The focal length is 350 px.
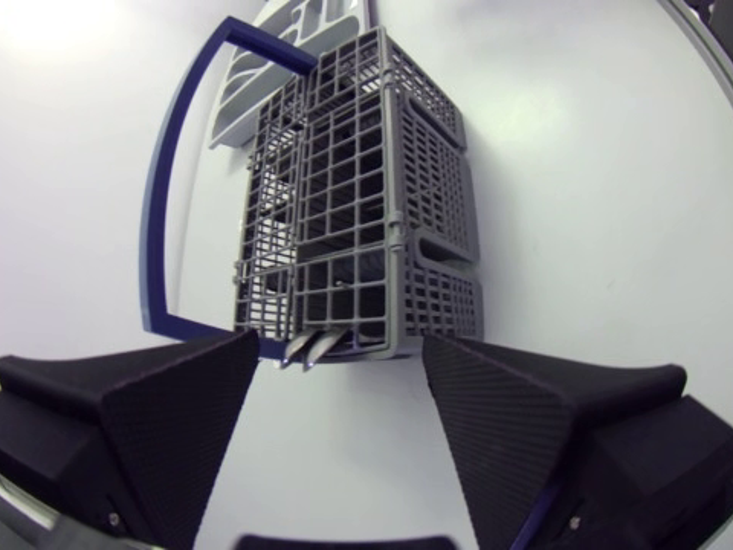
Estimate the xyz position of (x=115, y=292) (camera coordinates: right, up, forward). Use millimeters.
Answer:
(-497, -45, 558)

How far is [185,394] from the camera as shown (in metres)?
0.061

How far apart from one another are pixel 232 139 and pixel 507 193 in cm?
48.5

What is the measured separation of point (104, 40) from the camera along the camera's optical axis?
21.29 inches

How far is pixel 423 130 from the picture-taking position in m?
0.216

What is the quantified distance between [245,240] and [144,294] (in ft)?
0.426

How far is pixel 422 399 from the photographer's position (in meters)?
0.267

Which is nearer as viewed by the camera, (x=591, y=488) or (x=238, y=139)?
(x=591, y=488)

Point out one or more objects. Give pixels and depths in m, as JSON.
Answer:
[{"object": "basket", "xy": [359, 199], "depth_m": 0.181}]

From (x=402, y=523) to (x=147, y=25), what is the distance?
119.5 cm

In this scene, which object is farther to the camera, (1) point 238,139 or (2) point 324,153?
(1) point 238,139

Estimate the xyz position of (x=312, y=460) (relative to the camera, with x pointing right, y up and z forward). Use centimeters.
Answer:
(-5.5, -20.1, 33.2)

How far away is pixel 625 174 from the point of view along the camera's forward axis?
0.186 metres

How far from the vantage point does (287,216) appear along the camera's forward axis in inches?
8.66

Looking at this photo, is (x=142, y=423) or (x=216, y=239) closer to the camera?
(x=142, y=423)

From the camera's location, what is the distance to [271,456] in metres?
0.377

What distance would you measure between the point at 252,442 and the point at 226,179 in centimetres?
45.8

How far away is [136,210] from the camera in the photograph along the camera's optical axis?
0.616 metres
